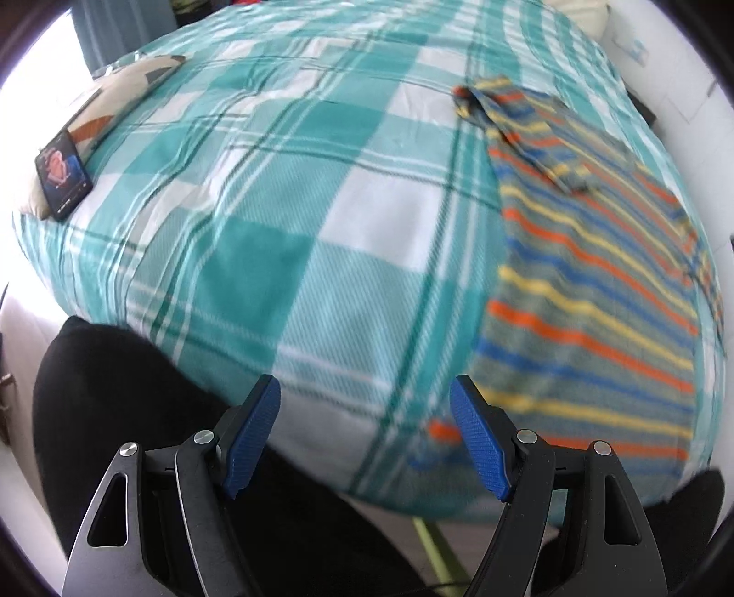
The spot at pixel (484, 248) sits 17.7 cm from the camera.
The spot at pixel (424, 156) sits 20.7 cm from the camera.
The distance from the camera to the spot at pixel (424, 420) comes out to 14.9 cm.
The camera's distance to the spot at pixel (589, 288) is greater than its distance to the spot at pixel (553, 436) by 3.0 cm.
